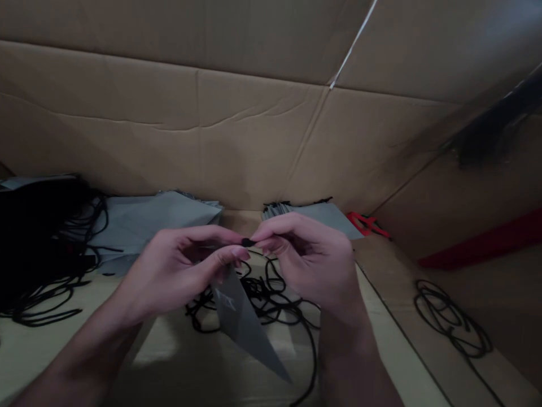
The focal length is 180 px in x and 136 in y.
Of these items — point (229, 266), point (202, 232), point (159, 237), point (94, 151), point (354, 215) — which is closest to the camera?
point (159, 237)

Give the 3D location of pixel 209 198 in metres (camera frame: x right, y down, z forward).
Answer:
(-0.197, -0.019, 0.546)

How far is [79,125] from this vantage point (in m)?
0.317

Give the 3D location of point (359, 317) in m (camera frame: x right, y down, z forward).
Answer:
(0.079, 0.138, 0.177)

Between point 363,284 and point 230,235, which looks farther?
point 363,284

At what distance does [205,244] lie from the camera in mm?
194

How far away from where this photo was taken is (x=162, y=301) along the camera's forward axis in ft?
0.423

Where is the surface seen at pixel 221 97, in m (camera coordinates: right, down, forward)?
(-0.097, -0.271, 0.338)

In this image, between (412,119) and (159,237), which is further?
(412,119)

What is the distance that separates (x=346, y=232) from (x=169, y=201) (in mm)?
478

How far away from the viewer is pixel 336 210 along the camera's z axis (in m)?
0.592

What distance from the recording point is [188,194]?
511 millimetres

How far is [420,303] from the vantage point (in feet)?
1.538

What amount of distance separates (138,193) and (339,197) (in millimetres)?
639

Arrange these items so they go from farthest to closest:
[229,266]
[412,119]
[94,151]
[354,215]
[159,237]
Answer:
[354,215], [412,119], [94,151], [229,266], [159,237]

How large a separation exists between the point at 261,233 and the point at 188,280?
0.080 metres

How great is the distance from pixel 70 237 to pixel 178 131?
1.224 feet

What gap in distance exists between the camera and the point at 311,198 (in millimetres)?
625

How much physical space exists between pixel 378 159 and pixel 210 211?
18.96 inches

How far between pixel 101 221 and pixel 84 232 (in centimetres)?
4.1

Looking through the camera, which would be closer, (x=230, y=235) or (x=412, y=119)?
(x=230, y=235)

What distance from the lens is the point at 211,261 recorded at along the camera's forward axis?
0.161 metres

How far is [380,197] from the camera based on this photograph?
67.4cm
